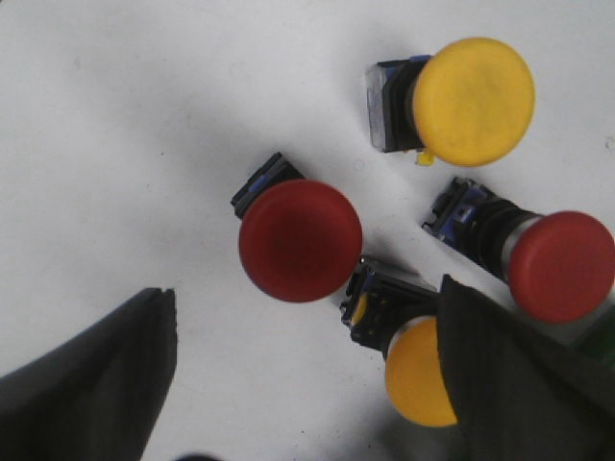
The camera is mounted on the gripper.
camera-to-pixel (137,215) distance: 20.9 cm
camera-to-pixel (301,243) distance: 14.3 cm
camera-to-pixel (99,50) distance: 19.4 cm
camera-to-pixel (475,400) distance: 9.8 cm
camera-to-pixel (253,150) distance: 21.0 cm
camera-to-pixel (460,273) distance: 23.6 cm
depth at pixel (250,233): 14.1 cm
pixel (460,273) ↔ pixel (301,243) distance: 12.4 cm
